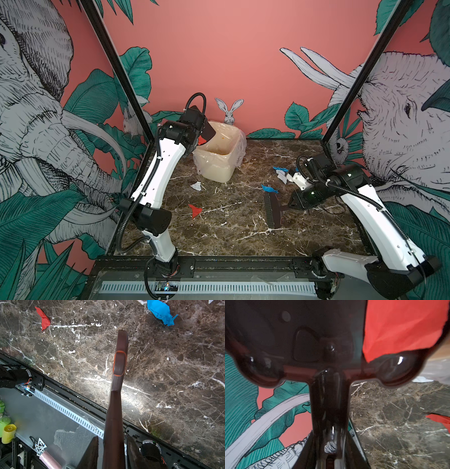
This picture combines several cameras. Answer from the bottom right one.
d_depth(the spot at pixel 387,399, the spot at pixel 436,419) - 8 cm
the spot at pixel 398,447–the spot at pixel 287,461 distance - 40 cm
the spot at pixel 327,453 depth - 7 cm
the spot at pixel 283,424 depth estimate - 35 cm
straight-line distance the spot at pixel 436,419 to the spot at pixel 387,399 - 13 cm
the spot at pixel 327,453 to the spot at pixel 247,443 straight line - 36 cm
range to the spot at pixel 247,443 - 27 cm
